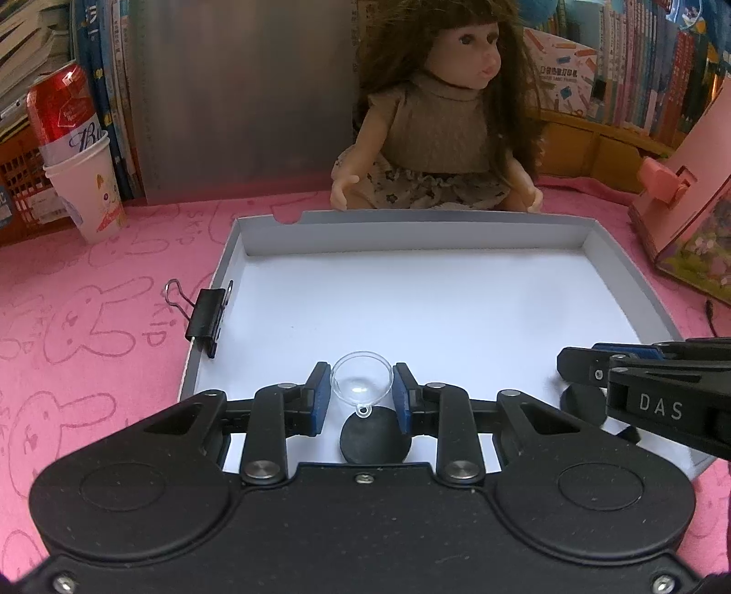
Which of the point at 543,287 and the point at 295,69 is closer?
the point at 543,287

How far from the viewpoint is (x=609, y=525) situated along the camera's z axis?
0.036m

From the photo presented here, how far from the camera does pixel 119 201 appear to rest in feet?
0.909

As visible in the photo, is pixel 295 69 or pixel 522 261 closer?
pixel 522 261

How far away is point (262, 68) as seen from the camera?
0.271m

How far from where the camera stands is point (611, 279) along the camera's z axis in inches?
9.21

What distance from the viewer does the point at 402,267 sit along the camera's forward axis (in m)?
0.243

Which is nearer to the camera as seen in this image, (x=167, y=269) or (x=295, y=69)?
(x=167, y=269)

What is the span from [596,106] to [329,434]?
1.540 ft

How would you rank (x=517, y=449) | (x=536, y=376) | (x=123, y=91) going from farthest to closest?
(x=123, y=91), (x=536, y=376), (x=517, y=449)

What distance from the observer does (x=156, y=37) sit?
219 mm

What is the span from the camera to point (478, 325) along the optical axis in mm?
208

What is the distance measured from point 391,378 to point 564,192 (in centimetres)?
34.4

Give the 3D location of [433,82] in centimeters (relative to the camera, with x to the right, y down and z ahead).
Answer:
(5.5, -16.3, 23.2)

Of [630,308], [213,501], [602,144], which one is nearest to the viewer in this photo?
[213,501]

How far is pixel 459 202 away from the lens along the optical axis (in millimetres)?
292

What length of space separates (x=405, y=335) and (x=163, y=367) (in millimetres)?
149

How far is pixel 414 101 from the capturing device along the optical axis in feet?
0.807

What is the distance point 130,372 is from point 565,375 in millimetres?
263

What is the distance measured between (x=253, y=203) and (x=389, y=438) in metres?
0.249

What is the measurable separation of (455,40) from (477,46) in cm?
1.9

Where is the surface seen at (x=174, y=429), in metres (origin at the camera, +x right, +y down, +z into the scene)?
(-0.051, 0.038, 0.076)

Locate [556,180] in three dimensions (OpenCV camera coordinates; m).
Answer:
(0.240, -0.134, 0.364)
